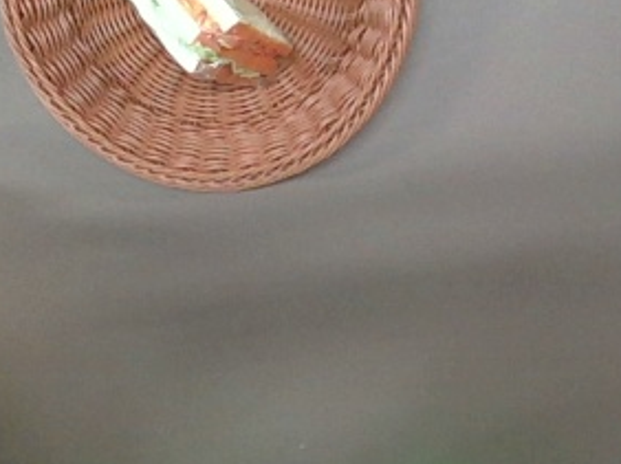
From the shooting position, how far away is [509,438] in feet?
2.455

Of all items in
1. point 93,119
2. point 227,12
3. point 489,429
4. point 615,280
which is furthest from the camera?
point 489,429

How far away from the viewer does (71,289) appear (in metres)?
0.722

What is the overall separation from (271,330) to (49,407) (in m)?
0.212

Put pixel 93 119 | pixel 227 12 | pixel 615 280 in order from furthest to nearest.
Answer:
pixel 615 280 > pixel 93 119 > pixel 227 12

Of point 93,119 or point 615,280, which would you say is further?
point 615,280

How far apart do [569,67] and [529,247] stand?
148mm

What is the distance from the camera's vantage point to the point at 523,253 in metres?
0.695

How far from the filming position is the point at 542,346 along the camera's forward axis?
2.362 feet

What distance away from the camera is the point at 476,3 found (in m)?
0.635

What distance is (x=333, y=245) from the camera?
2.296 ft

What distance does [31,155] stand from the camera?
688mm

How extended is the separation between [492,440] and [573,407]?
7.6 cm

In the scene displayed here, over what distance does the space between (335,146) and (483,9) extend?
0.506 ft

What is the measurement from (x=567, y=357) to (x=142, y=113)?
0.404 metres

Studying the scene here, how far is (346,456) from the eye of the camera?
76.1 centimetres

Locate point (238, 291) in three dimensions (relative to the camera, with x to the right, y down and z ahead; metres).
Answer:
(-0.059, 0.049, 0.716)

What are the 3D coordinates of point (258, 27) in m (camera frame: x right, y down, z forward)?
(-0.033, -0.133, 0.551)

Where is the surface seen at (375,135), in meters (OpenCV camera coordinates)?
(0.051, -0.076, 0.670)

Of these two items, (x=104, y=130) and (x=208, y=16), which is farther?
(x=104, y=130)

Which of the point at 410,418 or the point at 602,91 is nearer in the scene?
the point at 602,91

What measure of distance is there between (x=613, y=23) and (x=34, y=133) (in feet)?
1.500

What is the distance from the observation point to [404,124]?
0.665 metres
